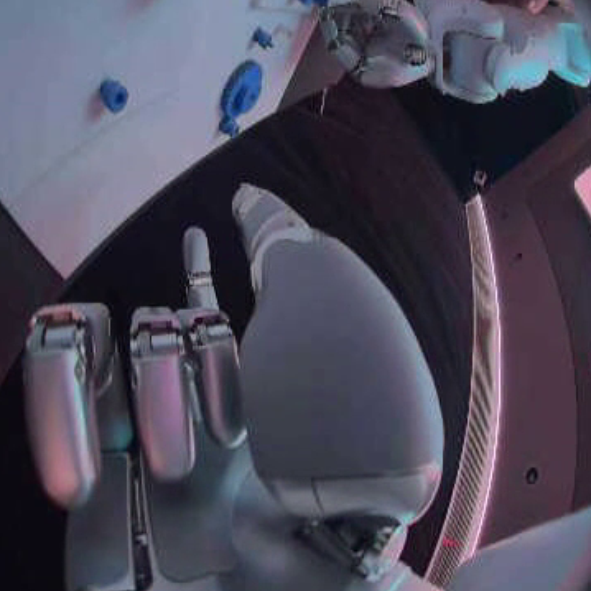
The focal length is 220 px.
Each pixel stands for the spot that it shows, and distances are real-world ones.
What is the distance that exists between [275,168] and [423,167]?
1.563 m

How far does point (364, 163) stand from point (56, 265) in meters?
1.302

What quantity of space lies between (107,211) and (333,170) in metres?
0.973

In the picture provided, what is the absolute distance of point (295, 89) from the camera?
356mm

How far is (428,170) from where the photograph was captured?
1.698 m

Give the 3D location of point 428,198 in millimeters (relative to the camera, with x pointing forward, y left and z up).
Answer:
(1493, -1033, 566)

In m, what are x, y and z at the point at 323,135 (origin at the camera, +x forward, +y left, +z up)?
(1.012, -0.162, 0.637)

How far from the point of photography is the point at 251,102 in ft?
0.711

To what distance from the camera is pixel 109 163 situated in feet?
0.371

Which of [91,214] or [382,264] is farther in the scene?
[382,264]

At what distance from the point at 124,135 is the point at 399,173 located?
1.580m

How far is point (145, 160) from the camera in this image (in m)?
0.152

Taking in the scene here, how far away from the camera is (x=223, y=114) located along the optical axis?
21.8 centimetres

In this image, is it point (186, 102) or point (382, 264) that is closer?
point (186, 102)

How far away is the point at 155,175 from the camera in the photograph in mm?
183

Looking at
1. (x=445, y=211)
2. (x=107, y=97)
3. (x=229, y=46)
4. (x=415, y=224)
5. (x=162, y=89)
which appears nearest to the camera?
(x=107, y=97)

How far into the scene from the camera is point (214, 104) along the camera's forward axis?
192 millimetres

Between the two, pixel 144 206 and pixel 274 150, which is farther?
pixel 274 150

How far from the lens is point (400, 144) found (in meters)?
1.537

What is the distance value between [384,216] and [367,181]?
16.7 cm

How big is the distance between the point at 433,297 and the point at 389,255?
0.397 m

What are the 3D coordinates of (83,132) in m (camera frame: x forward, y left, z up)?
(0.073, 0.117, 0.076)

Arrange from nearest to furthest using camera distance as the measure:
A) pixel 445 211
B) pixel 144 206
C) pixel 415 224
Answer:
1. pixel 144 206
2. pixel 415 224
3. pixel 445 211
